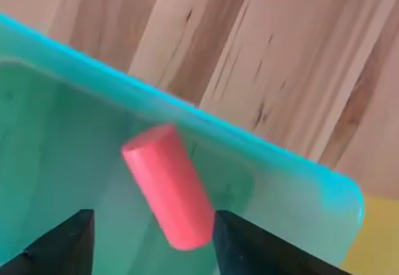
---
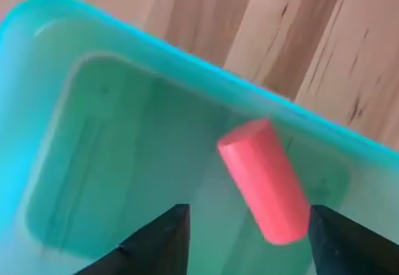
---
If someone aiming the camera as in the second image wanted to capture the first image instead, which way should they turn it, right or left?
right
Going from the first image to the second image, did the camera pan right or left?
left
